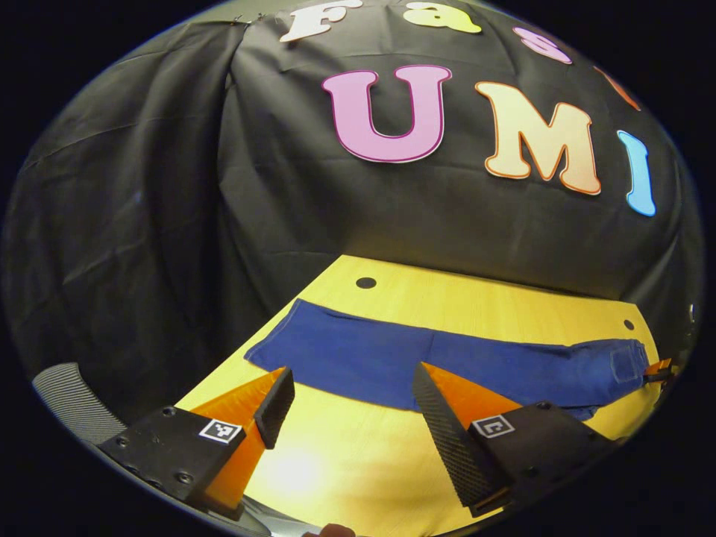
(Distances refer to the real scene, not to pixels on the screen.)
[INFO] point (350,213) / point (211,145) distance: 0.570 m
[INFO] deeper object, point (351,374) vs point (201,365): point (201,365)
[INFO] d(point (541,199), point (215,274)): 1.022 m
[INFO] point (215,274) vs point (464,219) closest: point (464,219)
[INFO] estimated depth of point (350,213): 0.676 m
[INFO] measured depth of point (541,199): 0.416 m
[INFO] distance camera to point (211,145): 0.597 m
